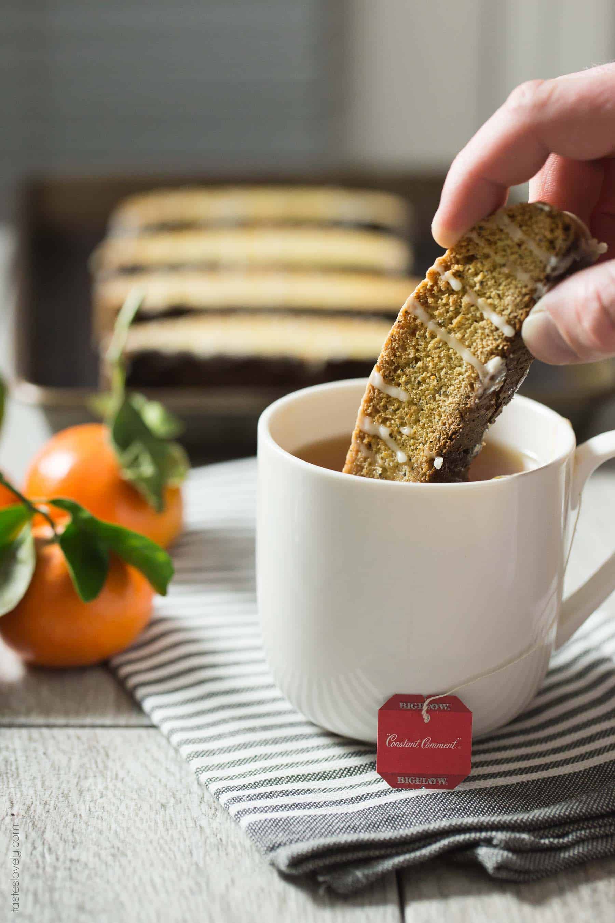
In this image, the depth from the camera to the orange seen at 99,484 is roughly 50.8 centimeters.
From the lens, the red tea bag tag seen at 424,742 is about 41.7 centimeters away.
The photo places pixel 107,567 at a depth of 45.4 centimeters.
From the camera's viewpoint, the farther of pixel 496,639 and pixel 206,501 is pixel 206,501.
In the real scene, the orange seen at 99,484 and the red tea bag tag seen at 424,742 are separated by 15.7 centimeters, point to point.
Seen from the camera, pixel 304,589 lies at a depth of 41.9 centimeters.
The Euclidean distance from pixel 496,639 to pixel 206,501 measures 18.9 centimeters.
